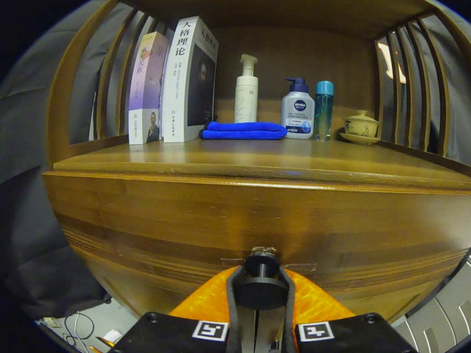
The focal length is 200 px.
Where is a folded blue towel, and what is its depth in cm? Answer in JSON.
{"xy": [244, 129], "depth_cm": 30.1}
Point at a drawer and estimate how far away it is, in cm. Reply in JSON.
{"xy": [261, 227], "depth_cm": 14.0}
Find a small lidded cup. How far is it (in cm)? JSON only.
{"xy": [361, 125], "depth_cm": 35.0}
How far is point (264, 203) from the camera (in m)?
0.134
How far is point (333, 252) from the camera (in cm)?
14.6
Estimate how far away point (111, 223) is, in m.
0.147
